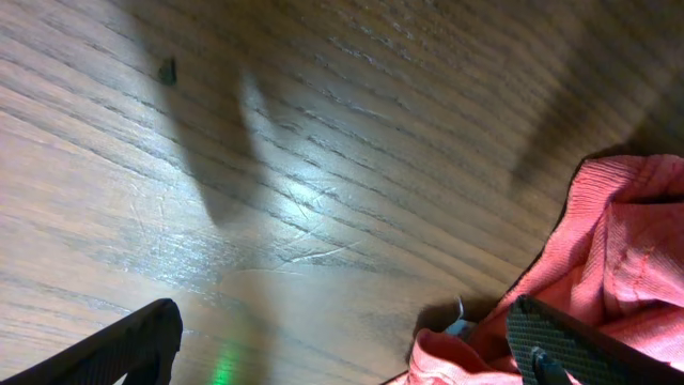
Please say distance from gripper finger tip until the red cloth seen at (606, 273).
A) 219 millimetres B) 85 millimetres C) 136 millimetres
B
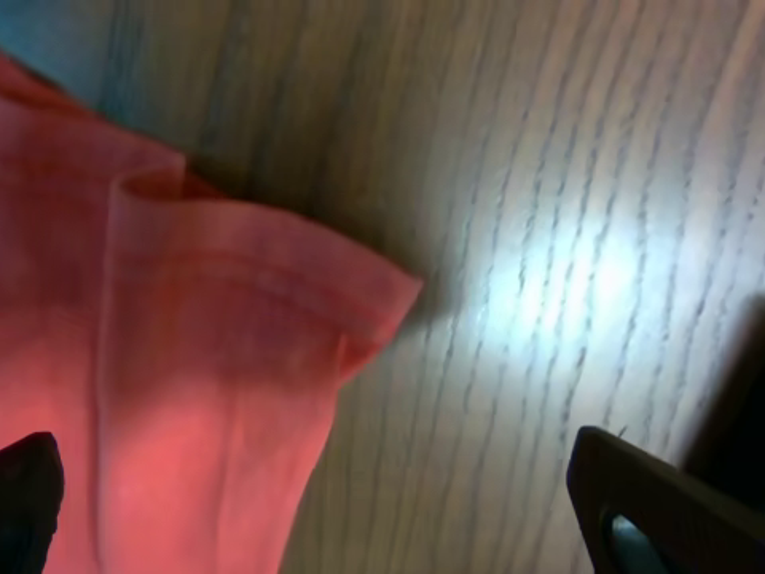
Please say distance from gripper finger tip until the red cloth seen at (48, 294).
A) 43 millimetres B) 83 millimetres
B
